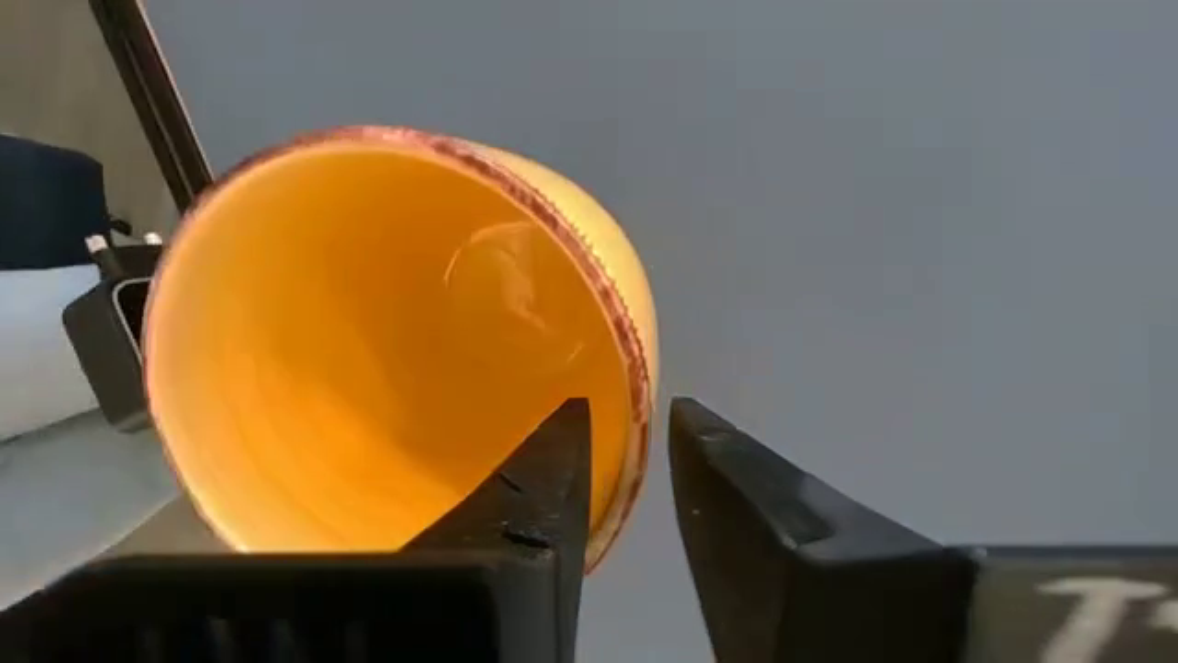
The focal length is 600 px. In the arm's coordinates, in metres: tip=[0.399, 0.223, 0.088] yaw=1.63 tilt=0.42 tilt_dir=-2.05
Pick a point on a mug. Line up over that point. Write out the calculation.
Mug: pixel (398, 297)
Going straight down, the gripper lands at: (643, 434)
Gap right in the image ≈ -0.070 m
Gap up in the image ≈ 0.021 m
Image right, in the arm's axes = (cos(yaw), sin(yaw)) = (cos(1.63), sin(1.63)) = (-0.059, 0.998)
Image up, in the arm's axes = (-sin(yaw), cos(yaw)) = (-0.998, -0.059)
Move = gap right * image right + gap up * image up = -0.070 * (-0.059, 0.998) + 0.021 * (-0.998, -0.059) = (-0.017, -0.071) m
New position = tip + move = (0.399, 0.223) + (-0.017, -0.071) = (0.382, 0.152) m
Distance to move = sqrt((-0.017)^2 + (-0.071)^2) = 0.073 m
Lined up already (within 0.02 m)? 0.073 >= 0.02, so no
